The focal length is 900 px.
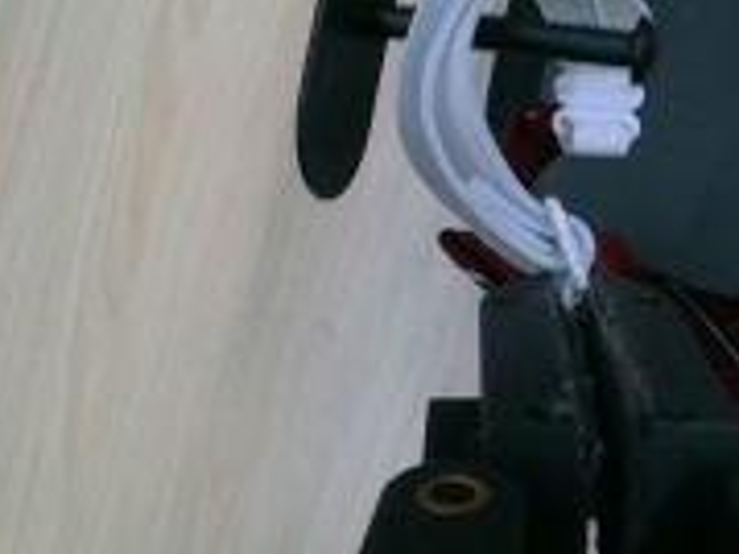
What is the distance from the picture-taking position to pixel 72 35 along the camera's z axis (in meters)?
0.387

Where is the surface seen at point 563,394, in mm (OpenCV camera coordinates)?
(18, 11, 81)

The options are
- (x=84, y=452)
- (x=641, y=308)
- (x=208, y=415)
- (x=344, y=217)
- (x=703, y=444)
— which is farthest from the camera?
(x=84, y=452)

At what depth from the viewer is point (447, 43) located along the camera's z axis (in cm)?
11.1

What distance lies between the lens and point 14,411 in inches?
15.71

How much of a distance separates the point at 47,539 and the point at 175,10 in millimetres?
224

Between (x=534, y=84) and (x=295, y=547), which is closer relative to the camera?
(x=534, y=84)

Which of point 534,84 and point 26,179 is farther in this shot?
point 26,179

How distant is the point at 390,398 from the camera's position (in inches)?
13.05

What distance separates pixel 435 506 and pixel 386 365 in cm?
26.2

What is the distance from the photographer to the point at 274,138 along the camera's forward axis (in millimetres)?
350

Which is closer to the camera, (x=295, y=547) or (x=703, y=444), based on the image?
(x=703, y=444)

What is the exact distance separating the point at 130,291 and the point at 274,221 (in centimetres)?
7.0

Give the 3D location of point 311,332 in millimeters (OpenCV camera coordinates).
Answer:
(-20, 21, 344)

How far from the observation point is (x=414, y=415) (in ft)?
1.075

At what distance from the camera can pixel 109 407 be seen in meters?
0.380

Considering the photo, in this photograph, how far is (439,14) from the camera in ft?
0.363

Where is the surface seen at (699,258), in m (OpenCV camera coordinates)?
(0.109, -0.006, 0.285)

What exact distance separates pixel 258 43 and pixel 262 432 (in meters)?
0.149

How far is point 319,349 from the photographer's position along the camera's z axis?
34.3cm

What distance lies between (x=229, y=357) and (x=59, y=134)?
11.9cm

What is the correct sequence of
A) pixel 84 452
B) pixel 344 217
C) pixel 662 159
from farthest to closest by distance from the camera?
pixel 84 452, pixel 344 217, pixel 662 159
